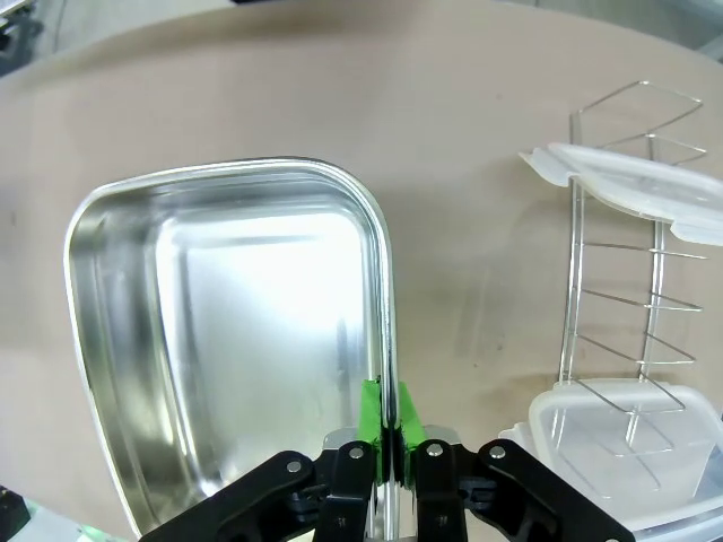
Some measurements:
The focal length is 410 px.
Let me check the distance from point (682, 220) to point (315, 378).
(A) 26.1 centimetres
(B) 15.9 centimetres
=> A
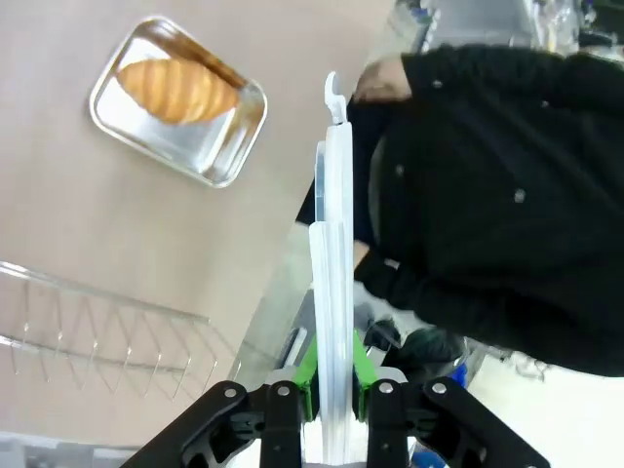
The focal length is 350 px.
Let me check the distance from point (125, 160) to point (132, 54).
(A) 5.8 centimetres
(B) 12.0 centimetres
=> B
